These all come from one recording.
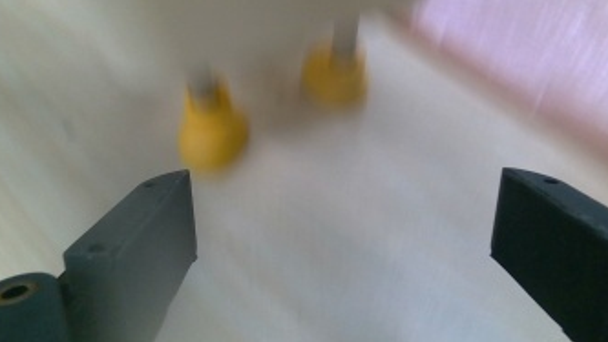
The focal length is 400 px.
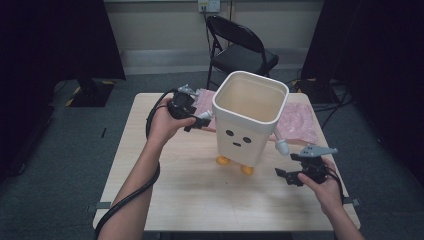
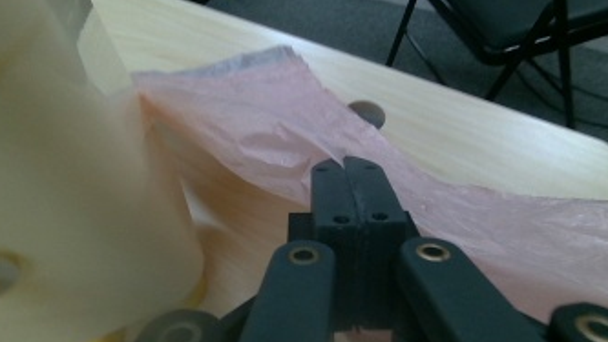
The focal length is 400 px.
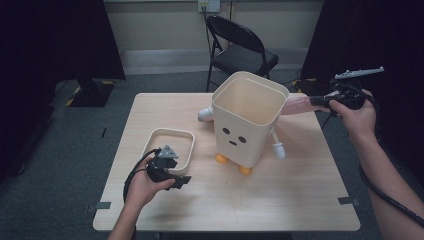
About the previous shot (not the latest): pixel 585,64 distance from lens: 134.7 cm
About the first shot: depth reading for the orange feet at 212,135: 20.2 cm
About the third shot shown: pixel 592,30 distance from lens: 85.9 cm
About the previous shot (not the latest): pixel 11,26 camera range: 10.5 cm
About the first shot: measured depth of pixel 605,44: 25.4 cm
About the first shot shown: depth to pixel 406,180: 20.6 cm
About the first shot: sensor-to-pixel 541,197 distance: 7.7 cm
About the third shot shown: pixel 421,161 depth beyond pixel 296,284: 33.9 cm
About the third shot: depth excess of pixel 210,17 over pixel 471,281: 50.4 cm
